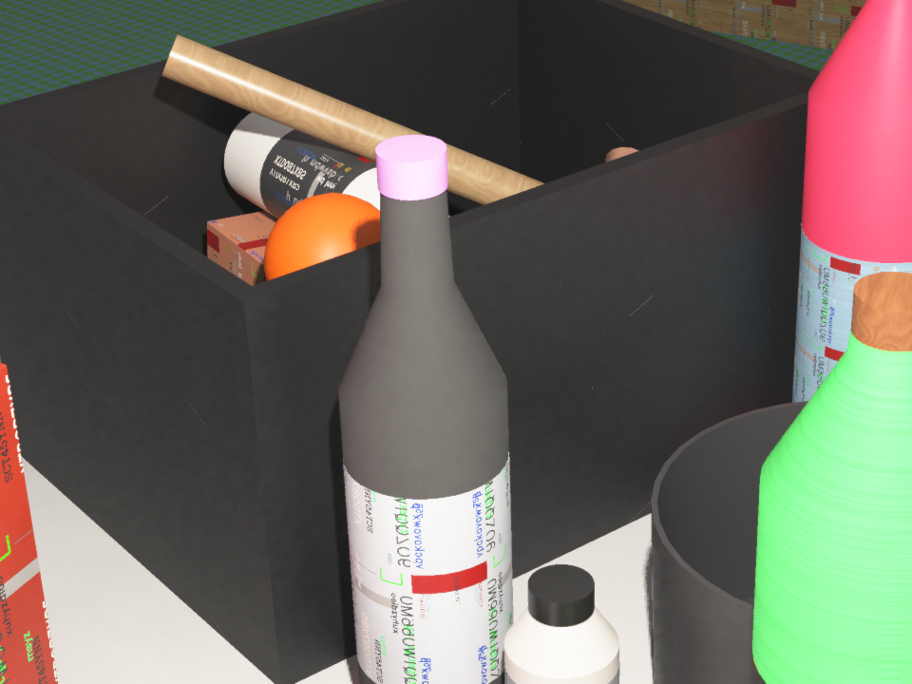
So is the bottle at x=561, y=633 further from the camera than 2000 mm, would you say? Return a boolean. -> False
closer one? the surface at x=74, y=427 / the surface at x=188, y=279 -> The surface at x=188, y=279.
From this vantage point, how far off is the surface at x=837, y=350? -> ~1084 mm.
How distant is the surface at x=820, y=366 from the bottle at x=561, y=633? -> ~291 mm.
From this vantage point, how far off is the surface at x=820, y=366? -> ~1098 mm.
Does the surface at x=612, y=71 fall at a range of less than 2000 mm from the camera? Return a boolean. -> True
